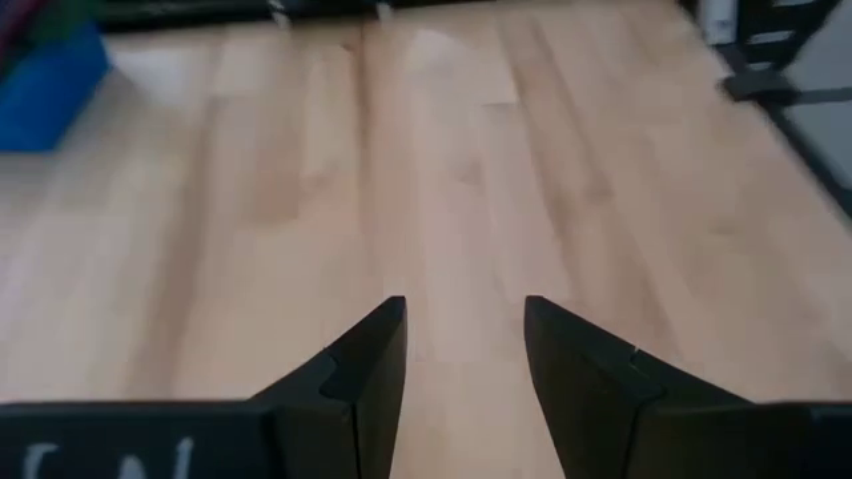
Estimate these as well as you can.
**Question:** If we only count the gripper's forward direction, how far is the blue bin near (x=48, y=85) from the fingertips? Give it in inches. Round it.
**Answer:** 11 in in the pointing direction.

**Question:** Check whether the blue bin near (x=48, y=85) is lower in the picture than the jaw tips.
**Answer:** No.

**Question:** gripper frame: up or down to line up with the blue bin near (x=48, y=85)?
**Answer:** Move up.

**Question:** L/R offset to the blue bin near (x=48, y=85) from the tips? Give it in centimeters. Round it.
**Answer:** It comes to 33 cm to the left.

